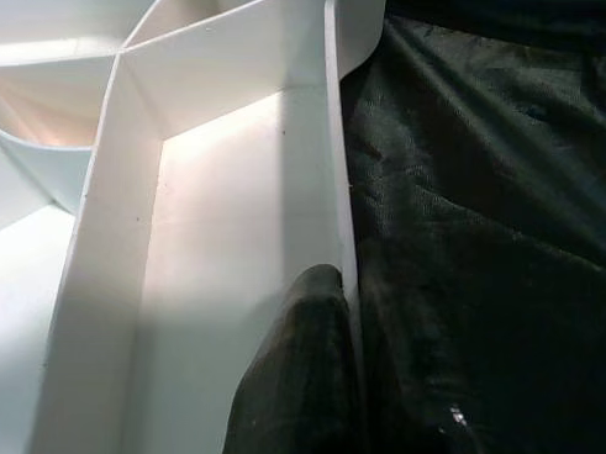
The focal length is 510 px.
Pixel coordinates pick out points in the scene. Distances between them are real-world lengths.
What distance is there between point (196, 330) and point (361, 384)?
7.5cm

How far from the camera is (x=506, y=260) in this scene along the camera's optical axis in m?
0.13

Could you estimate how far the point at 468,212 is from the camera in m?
0.14

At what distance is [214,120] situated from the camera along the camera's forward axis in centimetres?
17.9

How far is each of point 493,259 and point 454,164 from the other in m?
0.03

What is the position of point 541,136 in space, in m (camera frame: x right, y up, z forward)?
(0.073, 0.028, 0.153)

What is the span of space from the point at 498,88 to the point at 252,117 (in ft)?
0.27

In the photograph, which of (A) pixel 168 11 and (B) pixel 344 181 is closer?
(B) pixel 344 181

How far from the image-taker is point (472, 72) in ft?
0.55

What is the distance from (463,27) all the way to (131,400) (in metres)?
0.17

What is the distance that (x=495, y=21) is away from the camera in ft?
0.59

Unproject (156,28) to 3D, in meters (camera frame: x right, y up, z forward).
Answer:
(-0.052, 0.071, 0.176)

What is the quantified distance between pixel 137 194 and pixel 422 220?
0.09 meters

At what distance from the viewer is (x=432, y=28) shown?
0.592ft

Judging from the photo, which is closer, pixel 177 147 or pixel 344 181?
pixel 344 181

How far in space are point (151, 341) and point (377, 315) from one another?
0.09 m

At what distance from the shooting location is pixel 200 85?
16.2 cm

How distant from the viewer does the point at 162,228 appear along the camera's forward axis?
0.520 feet

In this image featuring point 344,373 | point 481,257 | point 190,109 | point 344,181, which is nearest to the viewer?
point 344,373

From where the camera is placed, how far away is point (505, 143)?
5.97 inches

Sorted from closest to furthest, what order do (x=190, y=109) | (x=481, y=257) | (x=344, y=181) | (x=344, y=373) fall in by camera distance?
1. (x=344, y=373)
2. (x=344, y=181)
3. (x=481, y=257)
4. (x=190, y=109)

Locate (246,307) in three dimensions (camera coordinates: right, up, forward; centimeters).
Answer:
(-1.5, -2.2, 13.6)
